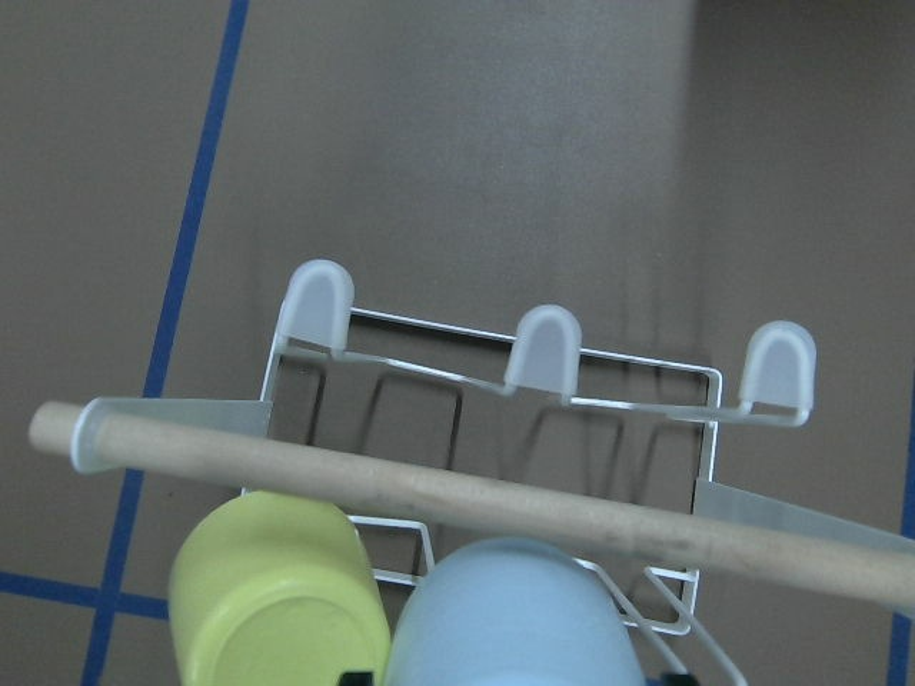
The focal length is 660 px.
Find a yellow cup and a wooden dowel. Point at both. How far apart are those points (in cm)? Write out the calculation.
Yellow cup: pixel (275, 600), depth ≈ 18.3 cm
Wooden dowel: pixel (366, 485), depth ≈ 17.0 cm
Gap in the image plane ≈ 4.4 cm
Depth gap = 18.3 - 17.0 = 1.3 cm
Distance = sqrt(gap in the image plane^2 + depth gap^2) = sqrt(4.4^2 + 1.3^2) = 4.6 cm
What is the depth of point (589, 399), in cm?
34.5
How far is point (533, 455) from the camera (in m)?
0.342
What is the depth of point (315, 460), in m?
0.172
